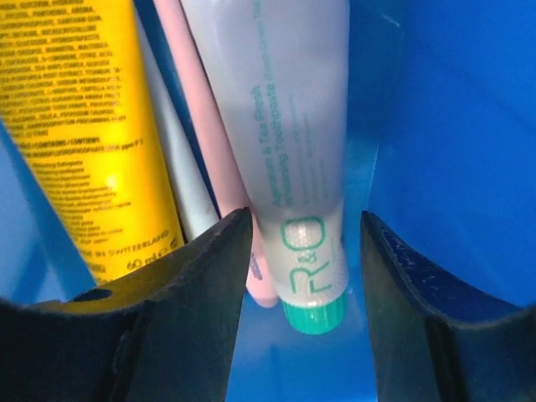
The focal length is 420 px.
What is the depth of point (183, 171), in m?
0.140
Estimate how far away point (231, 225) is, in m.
0.122
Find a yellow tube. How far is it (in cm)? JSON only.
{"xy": [34, 11], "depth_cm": 10.0}
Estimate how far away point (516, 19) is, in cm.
8.8
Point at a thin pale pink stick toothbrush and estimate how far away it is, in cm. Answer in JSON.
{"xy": [221, 165], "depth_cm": 14.1}
